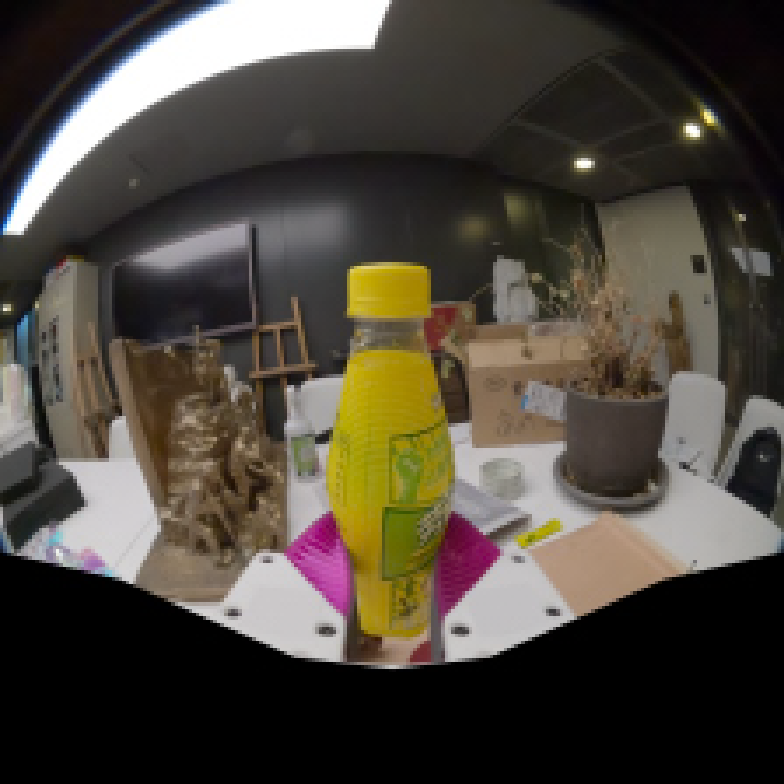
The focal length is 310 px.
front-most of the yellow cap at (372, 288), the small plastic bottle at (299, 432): The yellow cap.
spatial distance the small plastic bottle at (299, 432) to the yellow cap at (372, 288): 61.7 centimetres.
